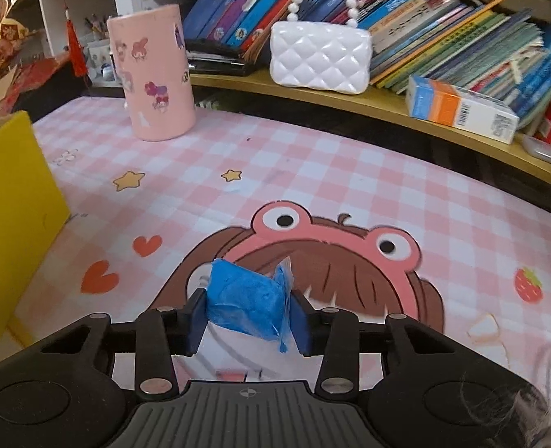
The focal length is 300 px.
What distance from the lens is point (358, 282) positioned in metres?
0.21

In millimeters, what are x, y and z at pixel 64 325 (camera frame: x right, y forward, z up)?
(-150, 175, -74)

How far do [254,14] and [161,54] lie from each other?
181mm

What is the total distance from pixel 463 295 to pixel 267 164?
0.728ft

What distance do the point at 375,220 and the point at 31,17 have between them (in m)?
0.93

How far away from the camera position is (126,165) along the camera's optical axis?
1.030 feet

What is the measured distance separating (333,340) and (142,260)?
0.610 feet

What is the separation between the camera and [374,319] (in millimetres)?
190

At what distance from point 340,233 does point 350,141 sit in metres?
0.15

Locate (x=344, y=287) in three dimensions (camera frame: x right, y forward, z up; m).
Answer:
(0.049, 0.209, -0.044)

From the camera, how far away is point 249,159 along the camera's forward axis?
31.7cm

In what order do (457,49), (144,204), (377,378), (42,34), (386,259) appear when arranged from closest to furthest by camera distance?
(377,378) → (386,259) → (144,204) → (457,49) → (42,34)

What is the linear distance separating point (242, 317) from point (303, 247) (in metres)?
0.11

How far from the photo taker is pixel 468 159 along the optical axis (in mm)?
338

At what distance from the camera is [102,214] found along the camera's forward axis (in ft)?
0.84

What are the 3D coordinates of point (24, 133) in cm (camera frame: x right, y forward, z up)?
(-19.8, 17.7, 7.3)

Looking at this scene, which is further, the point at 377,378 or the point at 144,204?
the point at 144,204

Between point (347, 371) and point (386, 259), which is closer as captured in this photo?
point (347, 371)

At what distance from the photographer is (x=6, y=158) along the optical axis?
0.16 meters

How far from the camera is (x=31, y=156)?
7.48 inches

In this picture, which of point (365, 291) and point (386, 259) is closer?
point (365, 291)

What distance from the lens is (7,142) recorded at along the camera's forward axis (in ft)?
0.53

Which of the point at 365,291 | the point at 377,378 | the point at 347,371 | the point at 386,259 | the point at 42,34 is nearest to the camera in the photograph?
the point at 347,371
